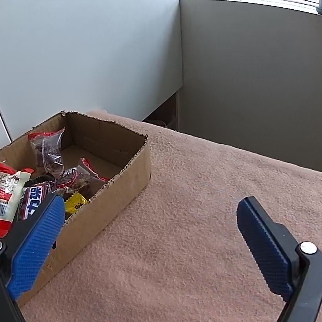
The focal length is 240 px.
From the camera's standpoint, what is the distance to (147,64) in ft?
1.982

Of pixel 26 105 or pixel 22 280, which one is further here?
pixel 26 105

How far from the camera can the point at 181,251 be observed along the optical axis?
0.757 feet

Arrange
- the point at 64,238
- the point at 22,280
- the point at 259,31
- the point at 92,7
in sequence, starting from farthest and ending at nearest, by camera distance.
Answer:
the point at 259,31, the point at 92,7, the point at 64,238, the point at 22,280

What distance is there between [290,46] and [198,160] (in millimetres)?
510

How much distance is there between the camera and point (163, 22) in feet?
1.970

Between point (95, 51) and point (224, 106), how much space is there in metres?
0.508

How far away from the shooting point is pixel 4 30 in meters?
0.250

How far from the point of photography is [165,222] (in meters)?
0.259

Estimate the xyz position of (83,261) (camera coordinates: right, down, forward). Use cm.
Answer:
(-7.6, 10.5, 22.0)

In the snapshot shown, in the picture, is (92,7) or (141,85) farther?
(141,85)

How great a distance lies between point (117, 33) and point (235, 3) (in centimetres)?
37.9

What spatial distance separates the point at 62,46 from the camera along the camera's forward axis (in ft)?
1.169

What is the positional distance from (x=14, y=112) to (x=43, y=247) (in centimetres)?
31.8

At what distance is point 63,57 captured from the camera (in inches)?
14.46

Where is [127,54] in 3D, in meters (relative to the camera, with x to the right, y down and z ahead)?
(-0.078, -0.251, 0.521)

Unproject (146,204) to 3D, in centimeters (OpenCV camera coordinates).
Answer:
(-1.7, 5.2, 28.1)

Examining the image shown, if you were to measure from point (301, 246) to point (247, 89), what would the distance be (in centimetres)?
72.6

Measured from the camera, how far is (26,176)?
0.228 m

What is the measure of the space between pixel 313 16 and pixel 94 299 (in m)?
0.763

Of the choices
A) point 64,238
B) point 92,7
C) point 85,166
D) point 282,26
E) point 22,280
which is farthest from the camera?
point 282,26

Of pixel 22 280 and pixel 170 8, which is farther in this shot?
pixel 170 8

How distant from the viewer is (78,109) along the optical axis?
1.472 ft
